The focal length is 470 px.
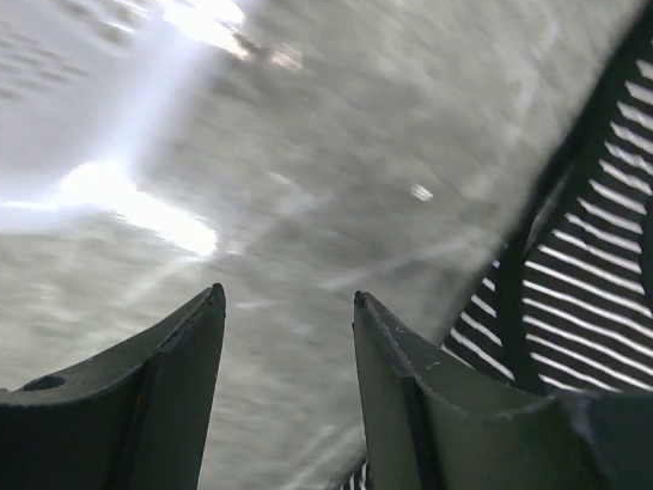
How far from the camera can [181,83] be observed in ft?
0.661

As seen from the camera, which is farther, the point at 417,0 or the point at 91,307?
the point at 91,307

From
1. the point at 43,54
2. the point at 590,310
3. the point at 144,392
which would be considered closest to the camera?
the point at 144,392

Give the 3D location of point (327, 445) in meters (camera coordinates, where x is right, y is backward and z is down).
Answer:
(0.000, -0.267, 0.115)

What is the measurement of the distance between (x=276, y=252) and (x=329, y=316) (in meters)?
0.044

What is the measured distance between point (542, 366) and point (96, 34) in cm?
27.5

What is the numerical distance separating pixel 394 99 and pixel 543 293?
0.127m

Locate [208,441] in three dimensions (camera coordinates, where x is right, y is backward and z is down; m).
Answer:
(-0.067, -0.261, 0.111)

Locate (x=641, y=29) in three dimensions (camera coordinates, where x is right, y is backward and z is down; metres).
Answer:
(0.139, -0.210, -0.095)

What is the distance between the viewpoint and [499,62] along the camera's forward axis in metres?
0.210

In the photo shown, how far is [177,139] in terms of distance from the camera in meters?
0.209

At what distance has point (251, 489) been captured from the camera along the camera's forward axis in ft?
0.897

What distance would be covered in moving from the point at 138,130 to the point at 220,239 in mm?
62

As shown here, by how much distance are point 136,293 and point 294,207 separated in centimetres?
9.0

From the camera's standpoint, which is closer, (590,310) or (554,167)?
(554,167)

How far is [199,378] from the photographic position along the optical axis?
114 millimetres

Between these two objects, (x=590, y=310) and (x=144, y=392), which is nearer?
(x=144, y=392)

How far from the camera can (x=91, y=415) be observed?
0.059 m

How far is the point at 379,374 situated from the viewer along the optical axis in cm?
9.7

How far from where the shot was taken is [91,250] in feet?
0.726

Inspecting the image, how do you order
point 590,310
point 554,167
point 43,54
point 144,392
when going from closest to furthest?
point 144,392
point 43,54
point 554,167
point 590,310

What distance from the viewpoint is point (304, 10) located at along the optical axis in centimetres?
19.7

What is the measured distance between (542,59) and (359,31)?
83 mm
